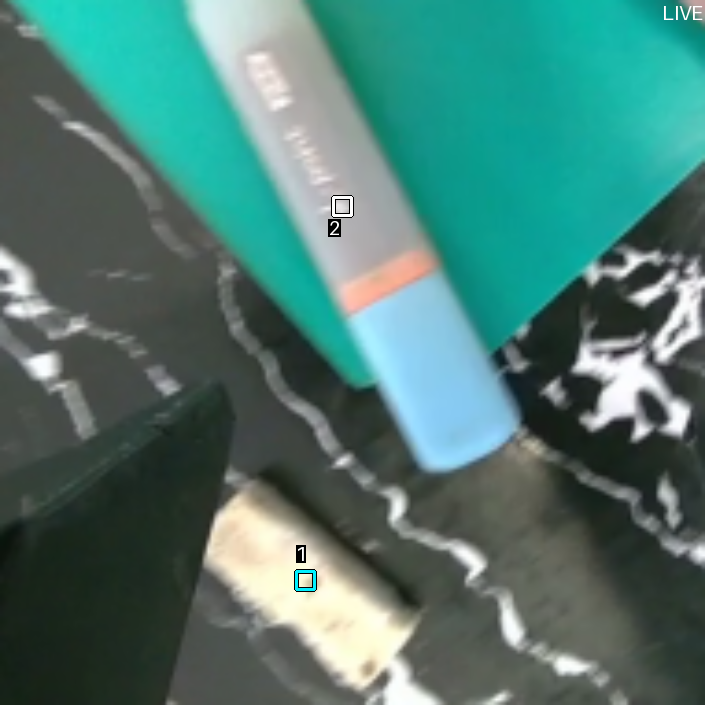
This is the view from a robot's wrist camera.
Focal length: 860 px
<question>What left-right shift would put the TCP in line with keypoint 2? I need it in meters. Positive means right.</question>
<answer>-0.025</answer>
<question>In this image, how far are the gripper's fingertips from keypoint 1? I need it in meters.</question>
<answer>0.083</answer>
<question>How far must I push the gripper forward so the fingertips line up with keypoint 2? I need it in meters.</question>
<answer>0.048</answer>
